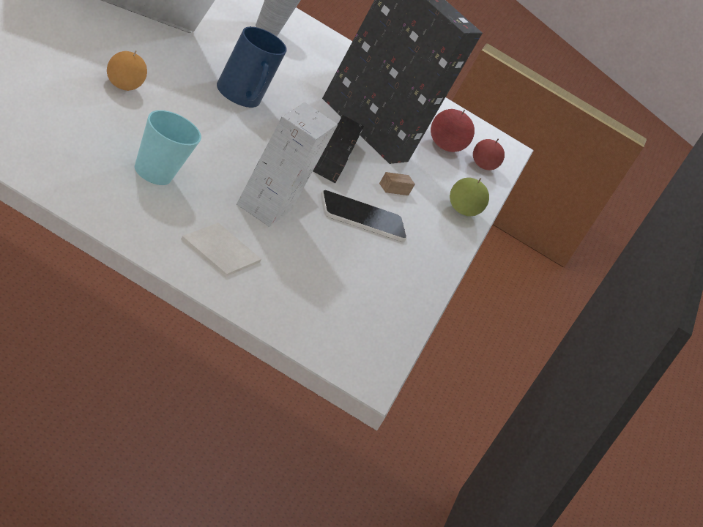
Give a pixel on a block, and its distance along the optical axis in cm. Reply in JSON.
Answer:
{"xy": [397, 184], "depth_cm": 292.6}

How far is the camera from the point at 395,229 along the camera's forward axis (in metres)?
2.821

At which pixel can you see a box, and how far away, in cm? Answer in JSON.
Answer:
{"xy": [338, 149], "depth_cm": 289.3}

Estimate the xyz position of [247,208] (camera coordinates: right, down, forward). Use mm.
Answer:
(-165, -88, 2659)

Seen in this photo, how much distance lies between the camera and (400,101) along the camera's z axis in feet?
9.800

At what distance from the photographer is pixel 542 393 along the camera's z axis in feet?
10.764

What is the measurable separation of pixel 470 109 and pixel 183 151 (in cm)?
226.8

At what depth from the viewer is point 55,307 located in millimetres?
3607

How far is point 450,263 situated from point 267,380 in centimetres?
102.1

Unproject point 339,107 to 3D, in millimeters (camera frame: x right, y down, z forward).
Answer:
(-22, -289, 3083)

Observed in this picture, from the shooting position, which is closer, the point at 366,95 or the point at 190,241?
the point at 190,241

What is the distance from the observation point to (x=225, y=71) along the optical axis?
293.5 cm

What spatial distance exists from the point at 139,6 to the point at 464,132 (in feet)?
2.115

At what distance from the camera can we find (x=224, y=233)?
8.420 feet

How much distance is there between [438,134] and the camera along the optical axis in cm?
313.6

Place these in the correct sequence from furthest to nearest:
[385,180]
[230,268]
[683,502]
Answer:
1. [683,502]
2. [385,180]
3. [230,268]

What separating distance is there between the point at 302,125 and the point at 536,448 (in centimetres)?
72.5

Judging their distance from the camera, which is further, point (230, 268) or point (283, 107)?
point (283, 107)

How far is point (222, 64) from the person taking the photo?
303.3 centimetres
